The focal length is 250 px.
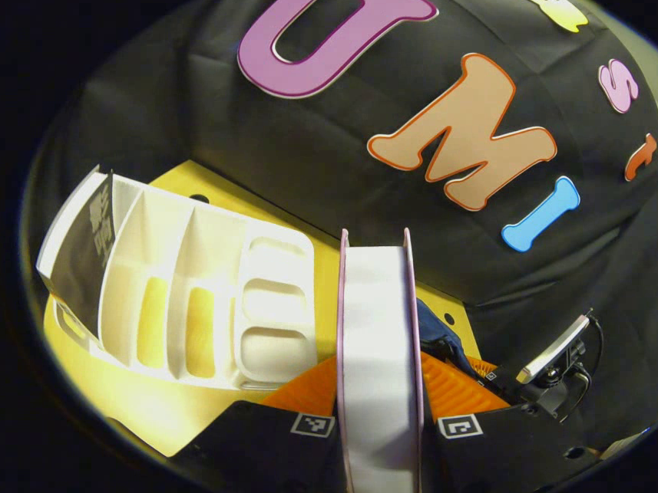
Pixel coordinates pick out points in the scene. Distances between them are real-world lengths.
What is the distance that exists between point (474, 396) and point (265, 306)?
0.259 m

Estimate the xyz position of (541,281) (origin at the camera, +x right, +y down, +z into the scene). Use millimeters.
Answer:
(755, 147, 635)

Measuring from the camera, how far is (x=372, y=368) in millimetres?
101

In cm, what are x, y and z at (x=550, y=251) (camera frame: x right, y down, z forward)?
(70.3, 1.9, 55.3)

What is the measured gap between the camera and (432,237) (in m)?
0.600

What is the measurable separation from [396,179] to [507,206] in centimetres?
30.7

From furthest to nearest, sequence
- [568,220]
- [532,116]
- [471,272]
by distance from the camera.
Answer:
[471,272]
[568,220]
[532,116]

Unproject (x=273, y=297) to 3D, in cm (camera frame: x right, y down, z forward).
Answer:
(-7.3, 7.2, 30.5)

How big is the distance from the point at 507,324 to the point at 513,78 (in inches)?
37.78

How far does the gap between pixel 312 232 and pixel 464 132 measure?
1.558 ft

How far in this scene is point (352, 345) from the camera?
110 mm

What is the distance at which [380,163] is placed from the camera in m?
0.429

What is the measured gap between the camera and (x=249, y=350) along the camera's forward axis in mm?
256

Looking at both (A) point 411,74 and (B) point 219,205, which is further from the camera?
(B) point 219,205

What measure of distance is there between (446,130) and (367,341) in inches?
15.86

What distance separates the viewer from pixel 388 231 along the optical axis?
59.3 cm

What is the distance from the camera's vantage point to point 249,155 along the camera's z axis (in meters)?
0.491

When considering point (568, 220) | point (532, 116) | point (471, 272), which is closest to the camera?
point (532, 116)

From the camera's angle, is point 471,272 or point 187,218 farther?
point 471,272

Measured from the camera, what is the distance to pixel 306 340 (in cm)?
30.3

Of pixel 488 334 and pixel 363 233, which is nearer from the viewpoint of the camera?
pixel 363 233

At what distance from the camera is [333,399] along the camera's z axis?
9.0 cm

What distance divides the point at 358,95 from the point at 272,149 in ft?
0.705
